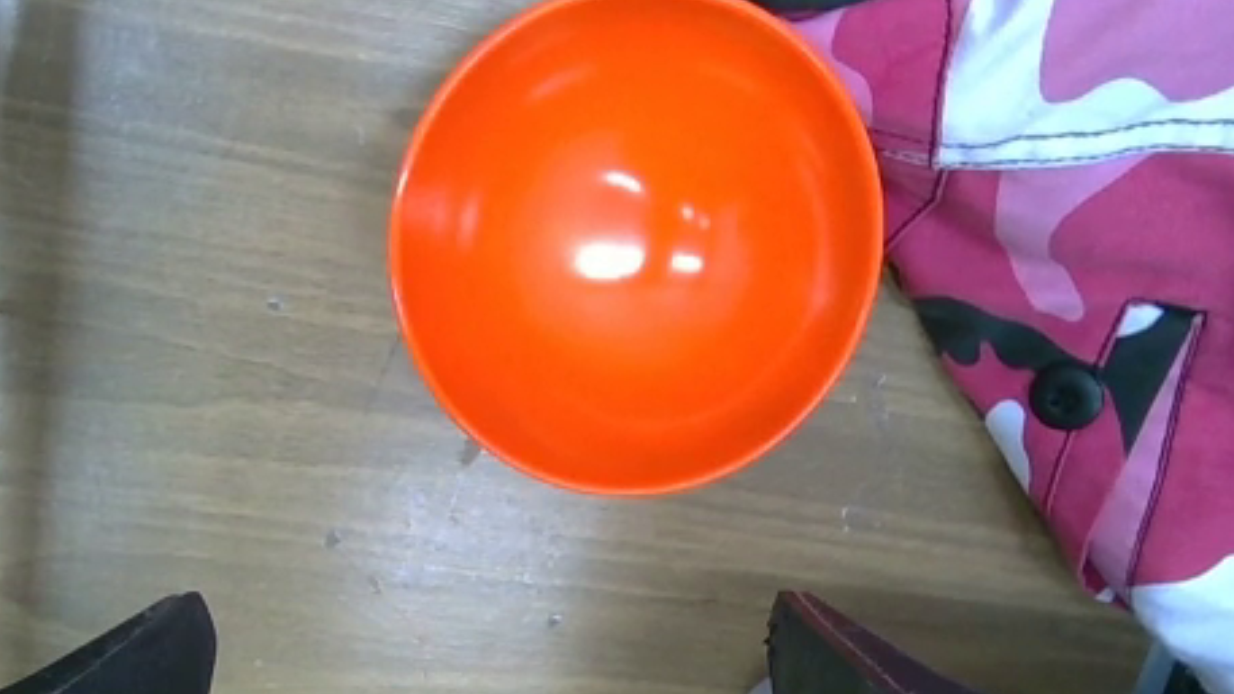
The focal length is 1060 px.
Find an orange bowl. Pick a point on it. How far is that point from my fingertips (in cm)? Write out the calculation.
Where the fingertips would meet: pixel (484, 618), depth ~ 14.9 cm
Orange bowl: pixel (638, 214), depth ~ 25.8 cm
Ahead = object depth - fingertip depth = 25.8 - 14.9 = 10.9 cm
Right of the fingertips ~ 3.3 cm
Down from the fingertips ~ -8.4 cm
Total distance = sqrt(ahead**2 + right**2 + down**2) = sqrt(10.9**2 + 3.3**2 + (-8.4)**2) = 14.2 cm
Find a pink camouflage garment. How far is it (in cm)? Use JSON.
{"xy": [1100, 33], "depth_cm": 21.6}
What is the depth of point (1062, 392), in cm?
28.6
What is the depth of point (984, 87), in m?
0.228
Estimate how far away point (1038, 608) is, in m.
0.347
